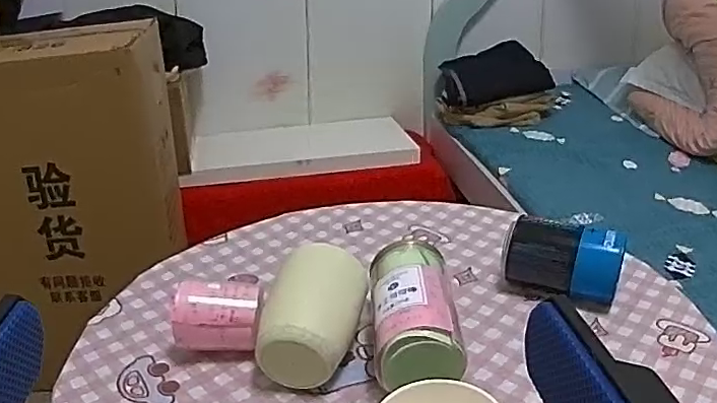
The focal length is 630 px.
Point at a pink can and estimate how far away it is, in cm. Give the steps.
Location: (212, 314)
Edge pixels: (215, 352), (217, 281)
Size in pixels = √((217 - 215)² + (352 - 281)²) = 71 px
True size ≈ 5.9 cm
Distance = focal length · true size / size in pixels = 630 · 5.9 / 71 = 52.4 cm
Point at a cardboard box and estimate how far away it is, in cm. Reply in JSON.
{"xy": [60, 144], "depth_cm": 121.1}
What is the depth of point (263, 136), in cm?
195.7
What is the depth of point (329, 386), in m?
0.461
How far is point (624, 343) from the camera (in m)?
0.456
